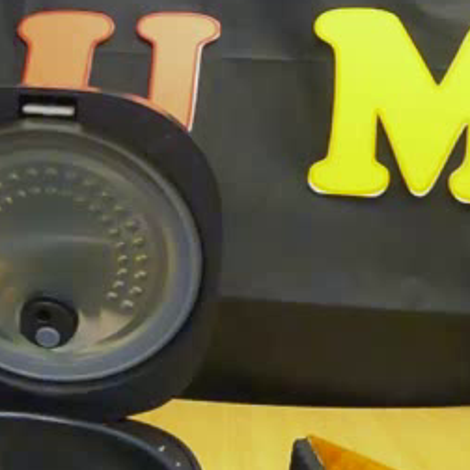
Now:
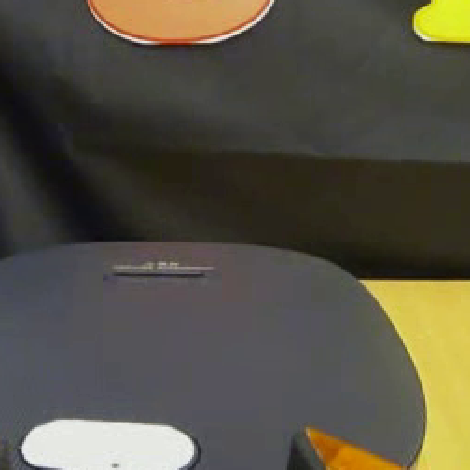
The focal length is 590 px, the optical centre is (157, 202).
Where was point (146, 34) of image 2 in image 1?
hidden
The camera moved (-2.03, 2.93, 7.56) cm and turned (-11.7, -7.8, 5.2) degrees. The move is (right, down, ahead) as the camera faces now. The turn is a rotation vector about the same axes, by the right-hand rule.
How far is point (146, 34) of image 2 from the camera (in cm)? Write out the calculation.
In image 1: hidden, so can't triangulate
Estimated depth ≈ 76.0 cm
